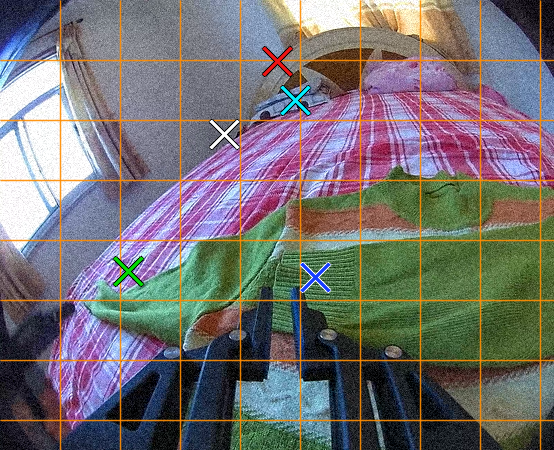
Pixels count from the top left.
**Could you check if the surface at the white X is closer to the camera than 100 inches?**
Yes.

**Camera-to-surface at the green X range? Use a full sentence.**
The camera sees the surface at the green X at a depth of 13.6 inches.

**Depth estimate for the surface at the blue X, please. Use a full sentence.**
The depth of the surface at the blue X is 6.4 inches.

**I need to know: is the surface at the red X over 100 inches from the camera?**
No.

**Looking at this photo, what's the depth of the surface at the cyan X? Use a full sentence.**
The camera sees the surface at the cyan X at a depth of 47.3 inches.

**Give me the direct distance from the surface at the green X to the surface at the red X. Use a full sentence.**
Measured point to point, the surface at the green X and the surface at the red X are 69.7 inches apart.

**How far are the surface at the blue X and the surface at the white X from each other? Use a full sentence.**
The segment joining the surface at the blue X and the surface at the white X has a length of 86.4 inches.

